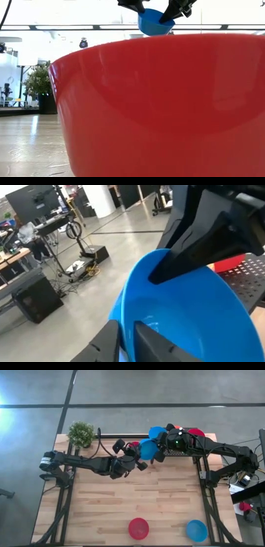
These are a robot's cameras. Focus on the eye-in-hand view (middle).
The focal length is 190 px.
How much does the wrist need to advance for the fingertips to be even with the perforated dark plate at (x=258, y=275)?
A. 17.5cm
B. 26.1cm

B

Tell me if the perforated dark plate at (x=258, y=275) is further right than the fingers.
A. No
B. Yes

B

